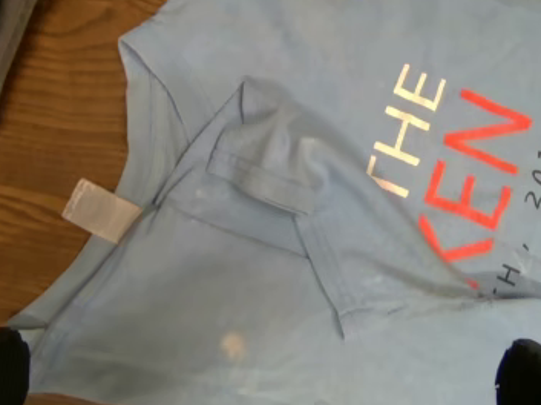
Please say whether the fabric near x=429, y=148 lies to the right of the robot's hand.
A: No B: Yes
Answer:
B
How far does the fabric near x=429, y=148 lie from the point of view of this shot?
A: 18 cm B: 34 cm
Answer:
B
